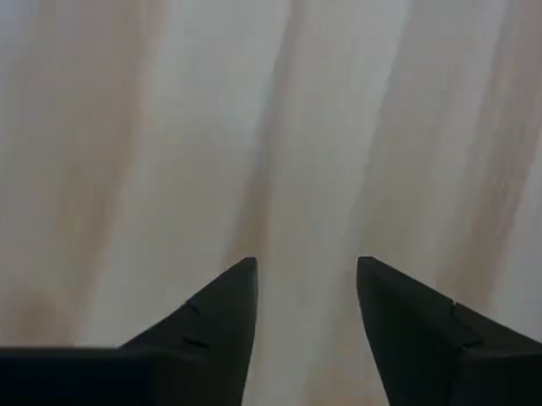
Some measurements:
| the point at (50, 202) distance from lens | 130 mm |
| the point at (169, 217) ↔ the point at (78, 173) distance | 35 mm |
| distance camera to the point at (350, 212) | 149 mm |
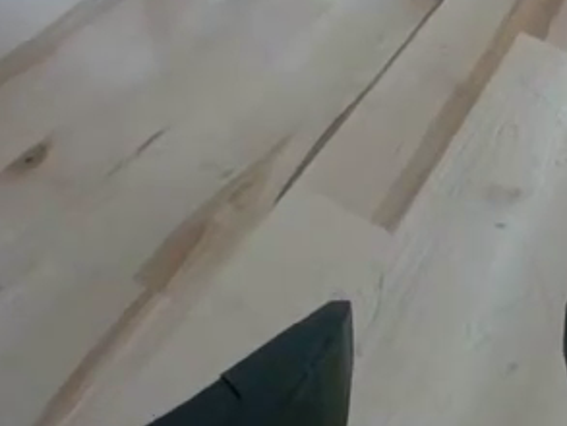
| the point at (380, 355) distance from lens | 201 mm |
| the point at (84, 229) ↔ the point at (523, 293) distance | 154 mm |
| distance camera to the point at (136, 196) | 237 mm |
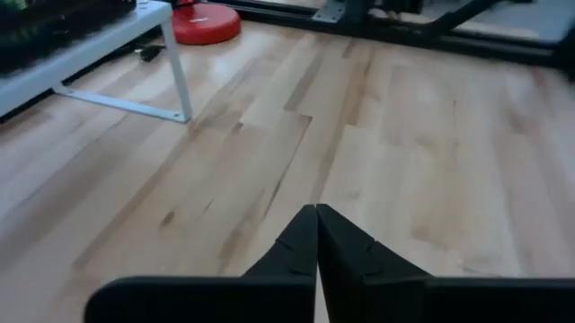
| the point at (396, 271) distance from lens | 60 mm |
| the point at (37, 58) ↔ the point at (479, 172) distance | 404 mm |
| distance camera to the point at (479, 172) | 318 mm |
